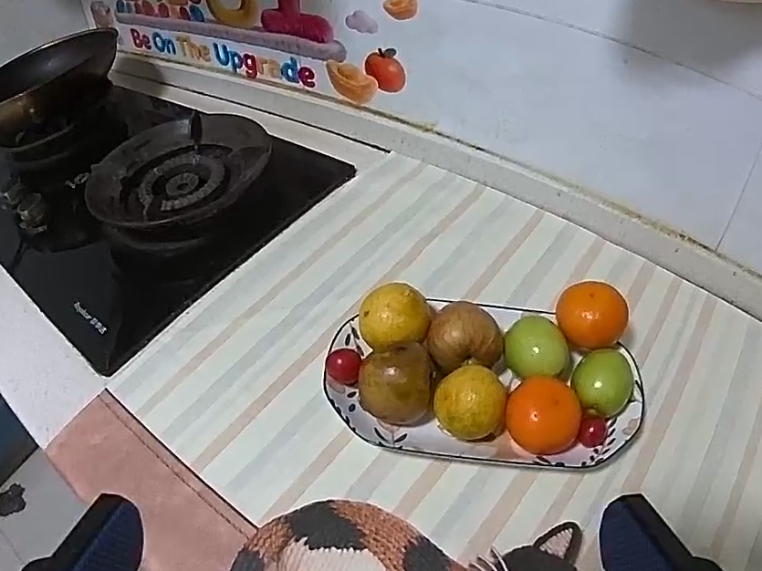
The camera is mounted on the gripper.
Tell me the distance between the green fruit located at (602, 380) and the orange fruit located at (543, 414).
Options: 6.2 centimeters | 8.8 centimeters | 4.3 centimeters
6.2 centimeters

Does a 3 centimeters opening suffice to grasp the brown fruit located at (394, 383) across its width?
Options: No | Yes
No

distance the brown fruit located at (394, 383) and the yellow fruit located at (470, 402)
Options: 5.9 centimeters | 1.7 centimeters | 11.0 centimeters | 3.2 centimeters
5.9 centimeters

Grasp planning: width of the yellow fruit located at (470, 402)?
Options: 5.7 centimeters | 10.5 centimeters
5.7 centimeters

